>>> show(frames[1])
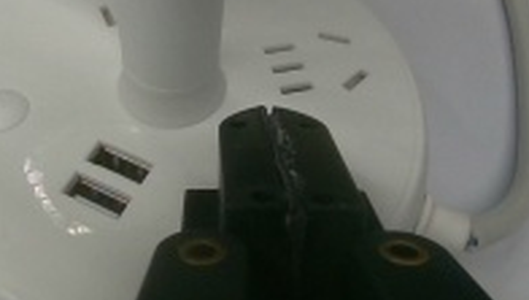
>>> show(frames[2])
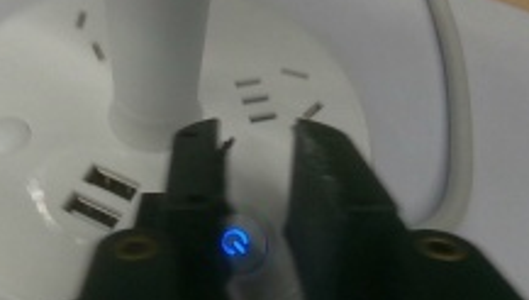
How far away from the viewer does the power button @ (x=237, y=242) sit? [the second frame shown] Somewhere near 108 millimetres.
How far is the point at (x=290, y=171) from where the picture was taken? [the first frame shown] It's roughly 87 millimetres from the lens.
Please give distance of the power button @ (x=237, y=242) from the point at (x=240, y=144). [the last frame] Estimated: 35 millimetres.
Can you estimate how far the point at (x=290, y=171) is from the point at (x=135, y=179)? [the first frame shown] I get 44 millimetres.
